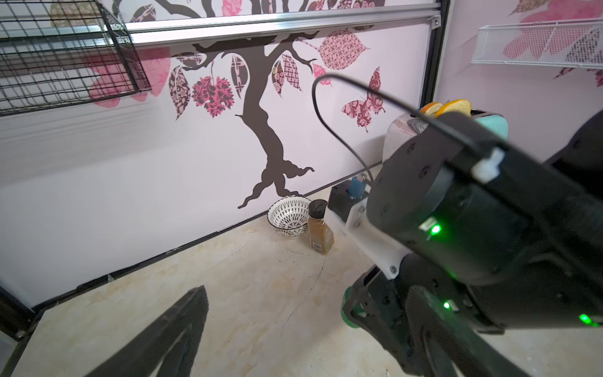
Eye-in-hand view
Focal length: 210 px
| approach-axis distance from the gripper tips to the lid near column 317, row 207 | 12in |
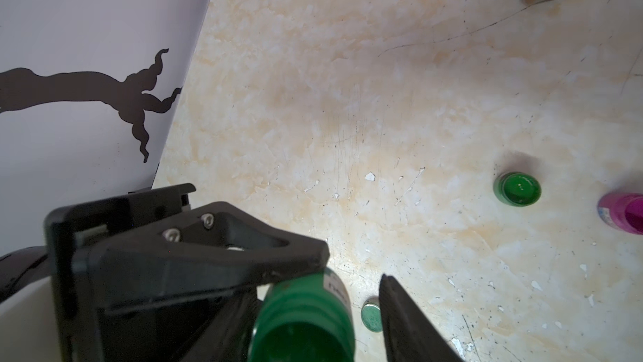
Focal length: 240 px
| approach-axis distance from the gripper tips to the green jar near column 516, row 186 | 5in |
